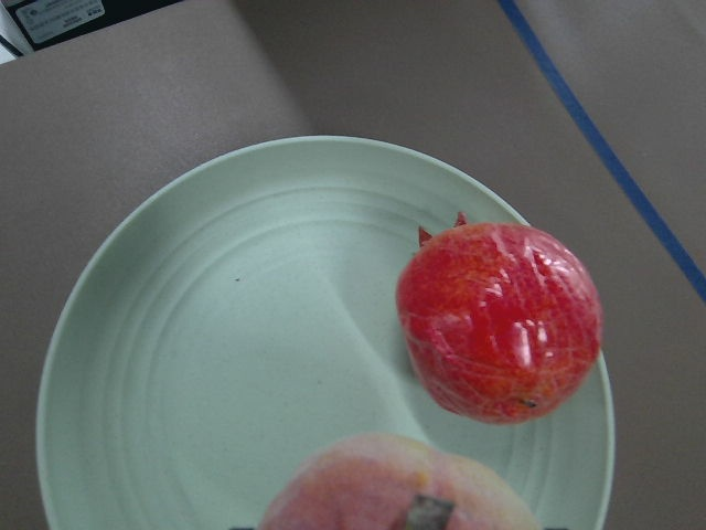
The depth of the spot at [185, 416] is 21 centimetres.
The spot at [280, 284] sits 23 centimetres from the camera.
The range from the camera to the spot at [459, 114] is 28 centimetres.
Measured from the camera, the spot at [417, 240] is 25 centimetres away.
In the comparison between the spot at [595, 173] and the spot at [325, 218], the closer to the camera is the spot at [325, 218].
